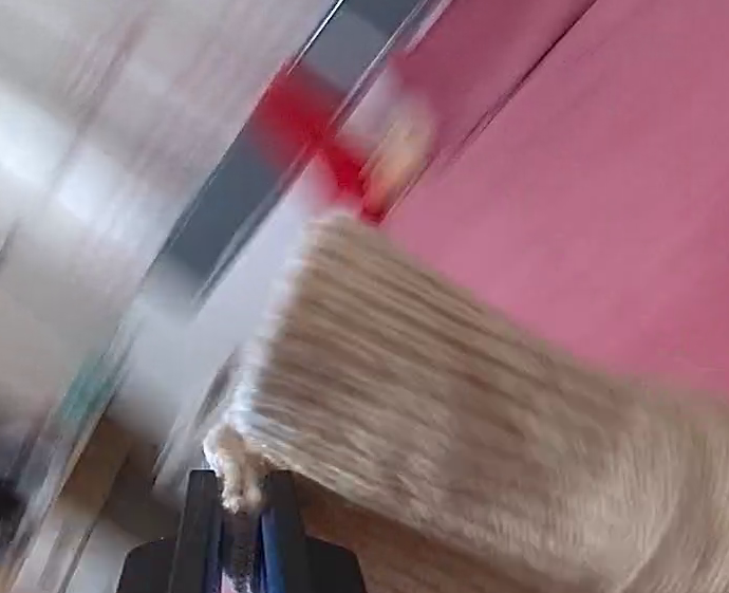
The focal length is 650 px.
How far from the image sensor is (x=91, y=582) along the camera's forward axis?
1.814 m

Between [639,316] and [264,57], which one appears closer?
[639,316]

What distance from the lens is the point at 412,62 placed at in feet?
4.788

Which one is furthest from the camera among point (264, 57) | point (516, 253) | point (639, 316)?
point (264, 57)

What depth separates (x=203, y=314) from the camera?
2017 mm

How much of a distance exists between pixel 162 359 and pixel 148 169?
0.660 meters

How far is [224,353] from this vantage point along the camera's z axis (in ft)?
6.815

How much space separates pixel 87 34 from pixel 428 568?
186.2 centimetres

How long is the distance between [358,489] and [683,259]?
521 millimetres

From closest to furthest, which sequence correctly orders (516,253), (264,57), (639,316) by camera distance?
(639,316)
(516,253)
(264,57)

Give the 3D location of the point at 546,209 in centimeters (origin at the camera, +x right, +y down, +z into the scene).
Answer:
(23.5, -11.0, 81.0)

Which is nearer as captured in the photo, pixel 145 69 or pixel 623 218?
pixel 623 218

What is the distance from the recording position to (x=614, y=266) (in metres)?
0.634

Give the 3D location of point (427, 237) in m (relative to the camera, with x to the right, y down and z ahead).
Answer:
(0.105, -0.097, 1.079)

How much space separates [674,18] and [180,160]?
4.749 feet

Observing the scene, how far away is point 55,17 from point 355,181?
3.215 feet

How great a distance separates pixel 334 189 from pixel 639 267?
3.819 feet

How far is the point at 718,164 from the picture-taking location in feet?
1.868

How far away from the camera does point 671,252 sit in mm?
571

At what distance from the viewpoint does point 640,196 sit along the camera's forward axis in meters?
0.657

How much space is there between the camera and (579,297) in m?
0.657

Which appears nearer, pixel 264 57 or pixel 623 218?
pixel 623 218

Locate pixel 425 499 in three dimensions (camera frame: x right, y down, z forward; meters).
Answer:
(0.014, 0.043, 0.135)
